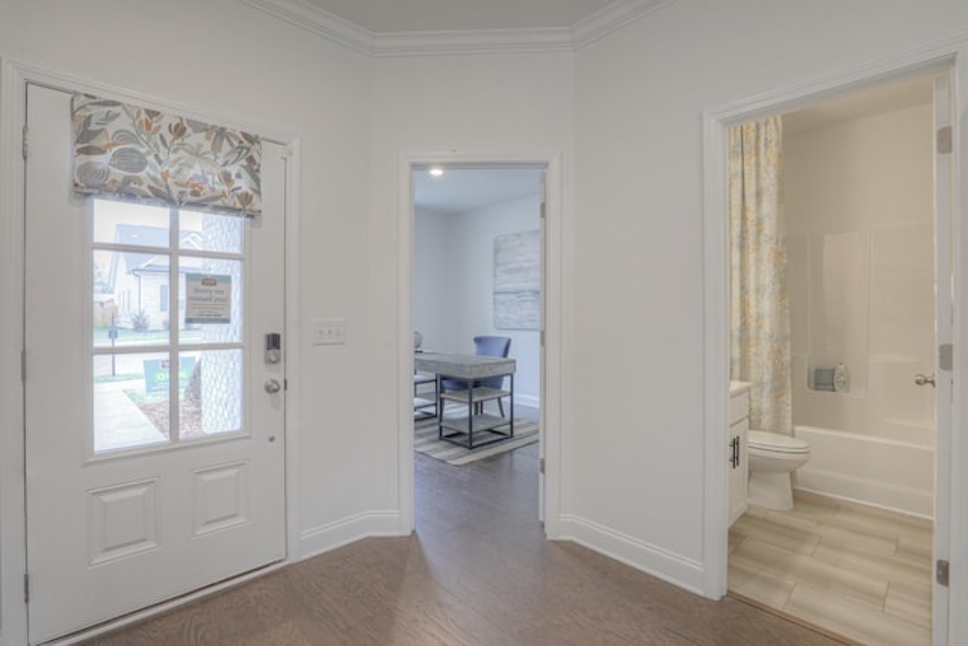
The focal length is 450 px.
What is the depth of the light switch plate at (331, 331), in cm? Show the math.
Edge pixels: (312, 331), (345, 331)
True span ≈ 17.4 cm
Span in pixels = 345 - 312 = 33 px
Depth = focal length × true span / span in pixels = 450 × 17.4 / 33 = 237.3 cm
